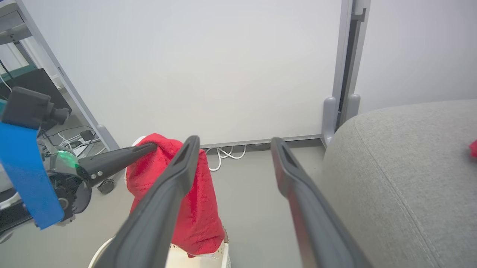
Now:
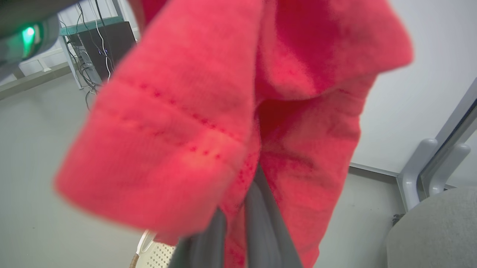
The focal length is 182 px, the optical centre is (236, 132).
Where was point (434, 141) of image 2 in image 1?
[333, 98]
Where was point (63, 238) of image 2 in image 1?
out of view
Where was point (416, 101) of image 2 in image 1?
[305, 70]
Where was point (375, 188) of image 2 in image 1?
[309, 153]
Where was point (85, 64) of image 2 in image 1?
out of view
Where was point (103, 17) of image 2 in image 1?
[10, 69]
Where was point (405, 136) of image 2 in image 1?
[311, 101]
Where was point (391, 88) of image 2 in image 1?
[284, 66]
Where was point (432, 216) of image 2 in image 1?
[332, 148]
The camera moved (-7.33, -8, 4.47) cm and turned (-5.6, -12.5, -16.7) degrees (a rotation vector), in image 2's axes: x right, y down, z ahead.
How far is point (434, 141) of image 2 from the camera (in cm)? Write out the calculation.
Same point in image 1: (333, 98)
Lens distortion: too large to triangulate
Depth ≈ 49.0 cm
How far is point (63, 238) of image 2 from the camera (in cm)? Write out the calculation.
Same point in image 1: out of view, so can't triangulate
Depth ≈ 59.1 cm
